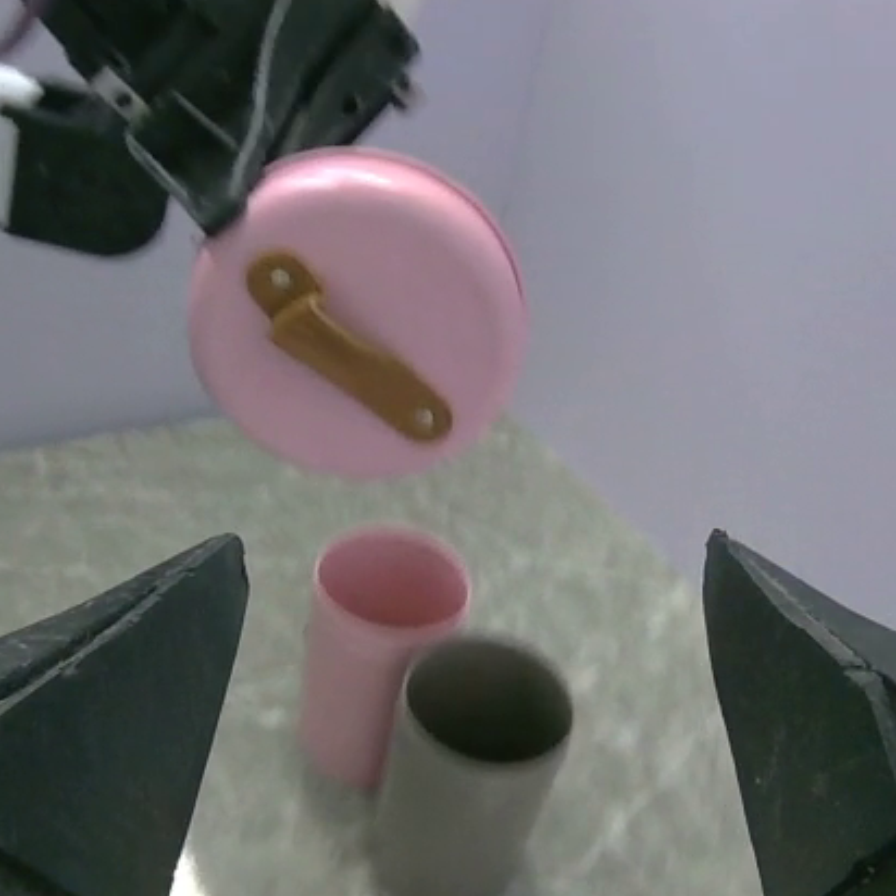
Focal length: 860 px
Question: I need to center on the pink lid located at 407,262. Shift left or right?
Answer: left

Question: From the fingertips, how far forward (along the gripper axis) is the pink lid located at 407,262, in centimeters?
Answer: 12.1

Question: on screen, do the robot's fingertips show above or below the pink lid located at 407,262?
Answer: below

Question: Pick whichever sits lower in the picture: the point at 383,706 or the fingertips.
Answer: the point at 383,706

